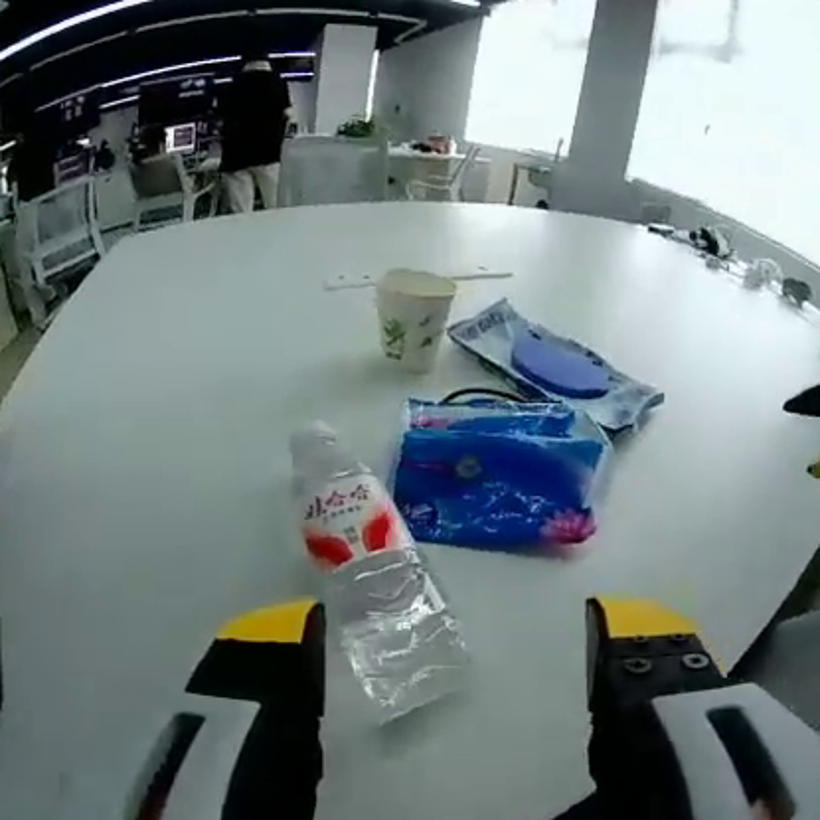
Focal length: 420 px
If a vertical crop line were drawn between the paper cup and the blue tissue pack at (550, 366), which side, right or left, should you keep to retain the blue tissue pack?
Right
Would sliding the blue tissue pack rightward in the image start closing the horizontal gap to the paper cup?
No
